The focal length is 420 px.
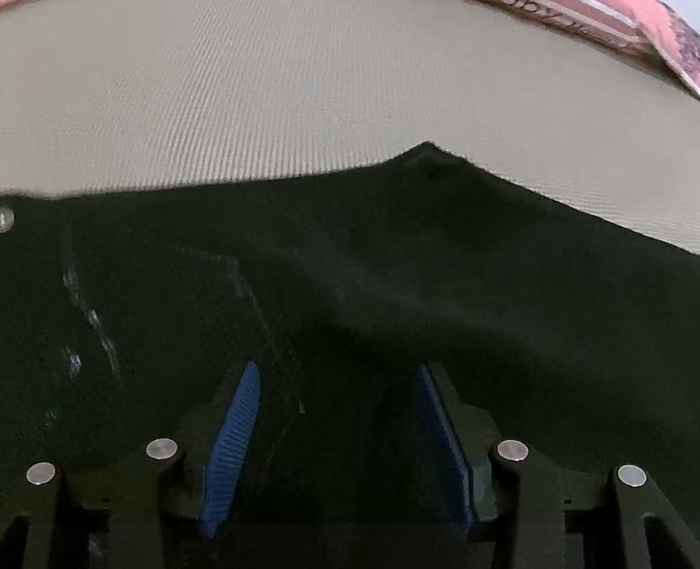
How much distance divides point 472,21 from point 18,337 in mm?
402

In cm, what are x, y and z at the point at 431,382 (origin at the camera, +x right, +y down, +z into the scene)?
(2.1, 2.6, 10.7)

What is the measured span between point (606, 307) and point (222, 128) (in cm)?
22.1

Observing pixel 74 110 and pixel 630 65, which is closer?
pixel 74 110

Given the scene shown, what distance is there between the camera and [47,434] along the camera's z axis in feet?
0.354

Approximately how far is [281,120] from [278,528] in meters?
0.194

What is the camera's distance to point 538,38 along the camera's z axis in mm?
335

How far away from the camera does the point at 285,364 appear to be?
0.144 metres

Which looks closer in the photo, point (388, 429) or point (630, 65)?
point (388, 429)

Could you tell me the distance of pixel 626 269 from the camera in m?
0.203

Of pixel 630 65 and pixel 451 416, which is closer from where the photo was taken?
pixel 451 416

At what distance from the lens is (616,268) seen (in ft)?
0.660

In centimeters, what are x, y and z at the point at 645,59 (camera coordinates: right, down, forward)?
(37.8, -27.4, 37.9)

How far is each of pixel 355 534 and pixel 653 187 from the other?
30.9 cm

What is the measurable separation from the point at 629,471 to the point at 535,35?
1.350 ft

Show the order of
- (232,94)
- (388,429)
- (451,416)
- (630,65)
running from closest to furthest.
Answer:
(451,416)
(388,429)
(232,94)
(630,65)

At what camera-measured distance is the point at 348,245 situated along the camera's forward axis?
0.172m

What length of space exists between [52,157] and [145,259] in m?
0.111

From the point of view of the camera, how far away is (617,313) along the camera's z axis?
0.612ft

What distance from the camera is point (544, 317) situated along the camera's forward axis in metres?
0.176

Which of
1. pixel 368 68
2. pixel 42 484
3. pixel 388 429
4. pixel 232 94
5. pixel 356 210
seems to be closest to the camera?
pixel 42 484

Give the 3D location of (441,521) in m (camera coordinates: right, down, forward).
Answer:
(0.031, 0.080, 0.125)

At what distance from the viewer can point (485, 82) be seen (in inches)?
10.64
